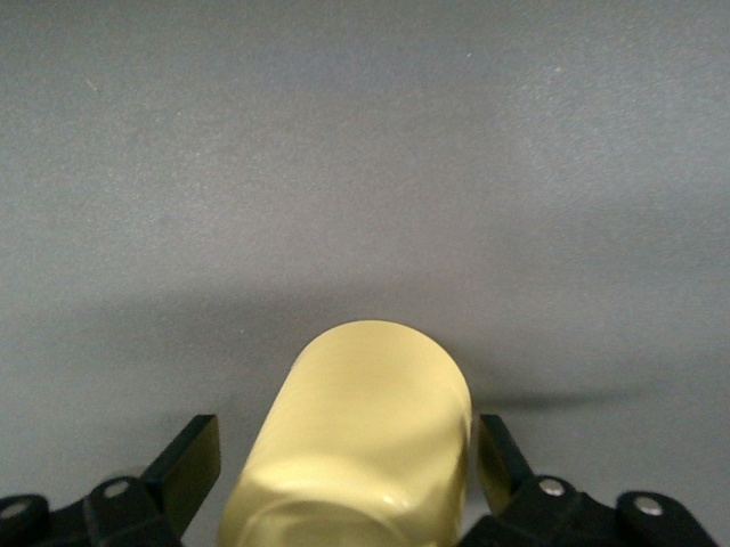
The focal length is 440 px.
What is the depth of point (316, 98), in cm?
16.2
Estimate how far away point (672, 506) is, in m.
0.09
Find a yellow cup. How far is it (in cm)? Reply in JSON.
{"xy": [356, 464], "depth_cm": 9.9}
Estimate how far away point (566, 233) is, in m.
0.16
